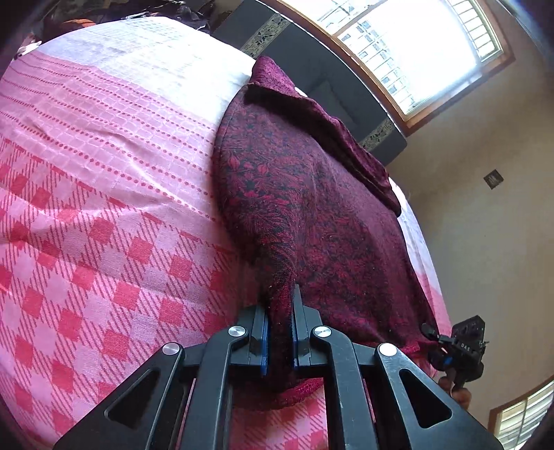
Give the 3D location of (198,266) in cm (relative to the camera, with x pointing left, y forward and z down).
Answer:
(4.8, 12.3, 1.9)

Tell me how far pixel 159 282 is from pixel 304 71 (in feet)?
4.564

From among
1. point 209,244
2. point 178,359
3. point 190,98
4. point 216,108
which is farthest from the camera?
point 216,108

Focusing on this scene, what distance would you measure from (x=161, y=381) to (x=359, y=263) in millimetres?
211

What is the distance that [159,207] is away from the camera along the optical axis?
12.0 cm

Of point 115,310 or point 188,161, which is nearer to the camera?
point 115,310

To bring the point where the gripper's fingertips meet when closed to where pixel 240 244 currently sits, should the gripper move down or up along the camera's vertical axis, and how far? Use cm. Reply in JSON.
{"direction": "up", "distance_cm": 2.8}

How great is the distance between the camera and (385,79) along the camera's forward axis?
4.182 ft

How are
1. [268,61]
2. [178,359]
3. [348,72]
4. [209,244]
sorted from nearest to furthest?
[178,359], [209,244], [268,61], [348,72]

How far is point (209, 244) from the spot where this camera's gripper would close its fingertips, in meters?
0.053

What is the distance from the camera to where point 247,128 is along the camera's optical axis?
0.209 meters

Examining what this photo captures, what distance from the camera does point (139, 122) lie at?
0.441 feet

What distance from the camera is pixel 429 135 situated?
4.686 ft

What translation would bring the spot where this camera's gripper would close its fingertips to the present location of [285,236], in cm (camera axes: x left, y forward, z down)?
(-0.5, 0.4, -3.4)

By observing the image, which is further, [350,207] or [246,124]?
[350,207]

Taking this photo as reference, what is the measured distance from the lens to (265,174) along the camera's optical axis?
0.176 metres

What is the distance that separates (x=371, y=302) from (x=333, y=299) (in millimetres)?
66

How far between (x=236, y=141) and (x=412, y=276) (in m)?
0.351

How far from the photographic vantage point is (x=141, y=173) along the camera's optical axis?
121 millimetres

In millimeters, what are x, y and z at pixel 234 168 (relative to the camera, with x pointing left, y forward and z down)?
(34, 161, -53)

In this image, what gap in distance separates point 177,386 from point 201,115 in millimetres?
233

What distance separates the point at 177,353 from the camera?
0.064 m

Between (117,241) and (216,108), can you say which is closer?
(117,241)

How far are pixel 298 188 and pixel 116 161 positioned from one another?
0.493 feet

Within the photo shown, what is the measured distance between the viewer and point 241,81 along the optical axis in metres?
0.312

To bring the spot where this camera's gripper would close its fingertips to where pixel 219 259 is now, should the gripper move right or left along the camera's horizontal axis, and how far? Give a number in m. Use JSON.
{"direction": "left", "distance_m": 0.038}

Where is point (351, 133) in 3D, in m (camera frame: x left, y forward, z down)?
(-0.518, 1.310, -0.711)
